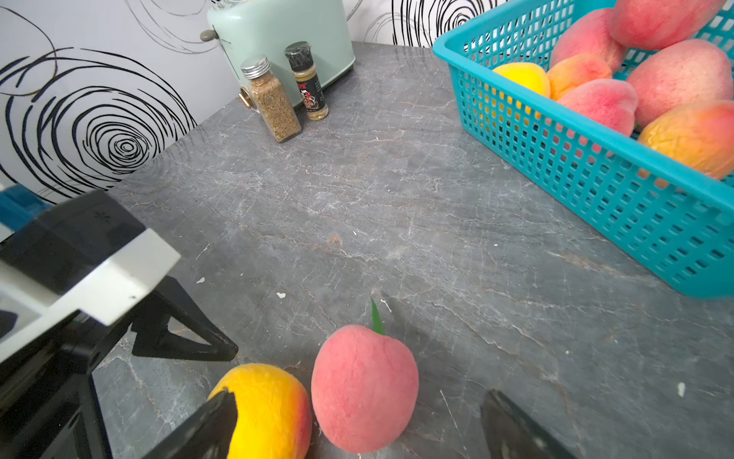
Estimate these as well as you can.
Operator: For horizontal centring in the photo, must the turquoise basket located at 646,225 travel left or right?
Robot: left
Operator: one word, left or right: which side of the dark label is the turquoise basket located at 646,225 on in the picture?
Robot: right
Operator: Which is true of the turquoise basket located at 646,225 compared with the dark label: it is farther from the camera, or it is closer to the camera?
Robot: closer
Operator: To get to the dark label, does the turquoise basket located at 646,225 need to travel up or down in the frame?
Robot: up
